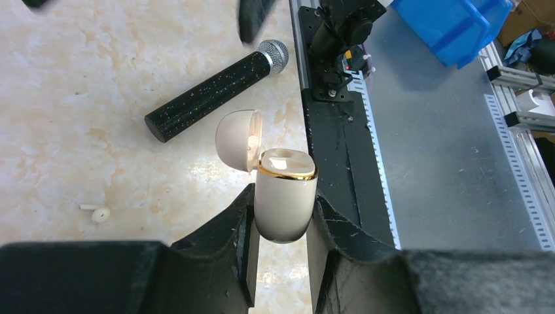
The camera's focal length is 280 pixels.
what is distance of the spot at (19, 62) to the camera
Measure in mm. 327 millimetres.
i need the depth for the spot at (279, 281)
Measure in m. 0.349 metres.
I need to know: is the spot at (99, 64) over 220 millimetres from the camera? Yes.
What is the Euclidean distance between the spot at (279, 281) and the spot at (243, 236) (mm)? 290 millimetres.
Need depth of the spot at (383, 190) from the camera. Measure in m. 0.451 metres.
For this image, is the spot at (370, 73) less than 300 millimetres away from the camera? No.
